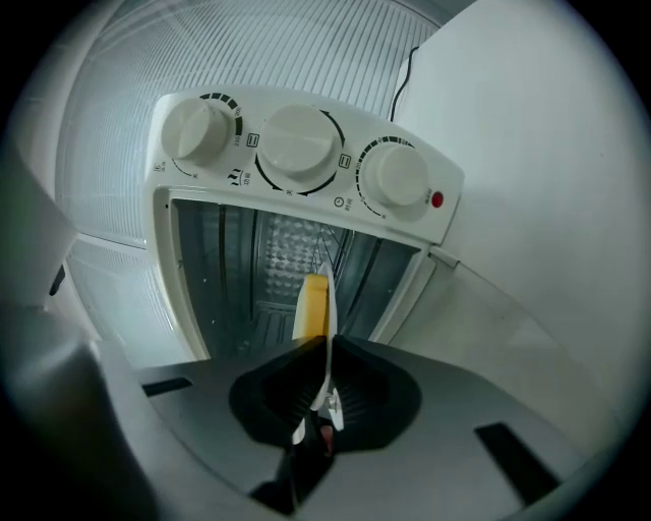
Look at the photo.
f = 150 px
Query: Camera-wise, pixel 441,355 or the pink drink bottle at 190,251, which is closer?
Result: Not in view.
Query: Find the white three-knob microwave and give the pixel.
Result: 294,152
